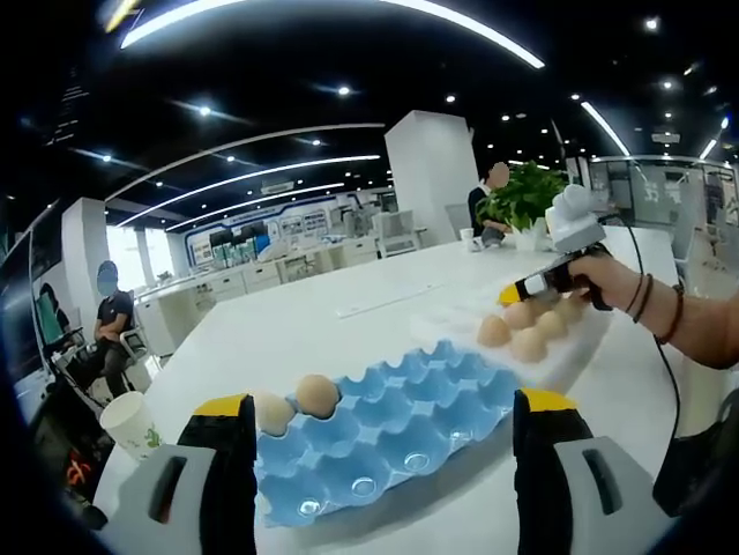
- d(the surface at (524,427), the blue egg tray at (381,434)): 12 centimetres.
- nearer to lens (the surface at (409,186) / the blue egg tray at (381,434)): The blue egg tray at (381,434).
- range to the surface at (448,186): 352 centimetres.
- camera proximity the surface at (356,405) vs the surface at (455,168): The surface at (356,405).
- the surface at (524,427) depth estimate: 7 centimetres.
